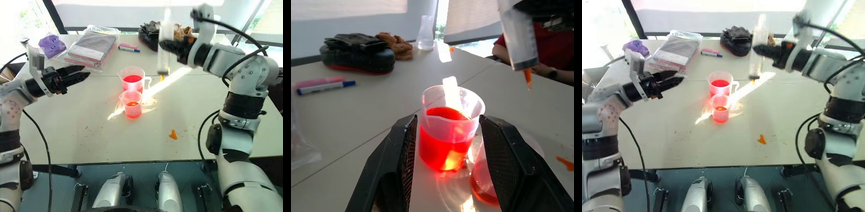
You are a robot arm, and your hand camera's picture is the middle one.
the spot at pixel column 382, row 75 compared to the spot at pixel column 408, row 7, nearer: the spot at pixel column 382, row 75
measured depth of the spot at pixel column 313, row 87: 15.9 inches
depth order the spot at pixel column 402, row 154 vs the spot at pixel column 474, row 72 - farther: the spot at pixel column 474, row 72
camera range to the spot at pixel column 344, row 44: 19.7 inches
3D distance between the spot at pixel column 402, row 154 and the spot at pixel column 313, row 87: 17.1 inches
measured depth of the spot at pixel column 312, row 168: 10.0 inches
